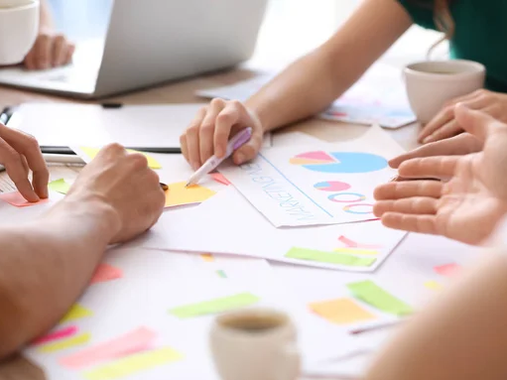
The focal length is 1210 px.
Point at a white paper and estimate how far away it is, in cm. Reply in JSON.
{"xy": [259, 234], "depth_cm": 116.0}
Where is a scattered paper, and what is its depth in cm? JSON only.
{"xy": [316, 180], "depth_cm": 131.4}
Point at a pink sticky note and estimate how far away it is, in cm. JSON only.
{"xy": [111, 349], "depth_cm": 96.3}
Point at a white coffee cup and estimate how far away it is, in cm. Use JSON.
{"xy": [440, 84], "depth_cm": 146.0}
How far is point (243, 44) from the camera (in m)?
1.827
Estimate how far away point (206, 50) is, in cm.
176.0
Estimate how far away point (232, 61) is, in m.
1.833
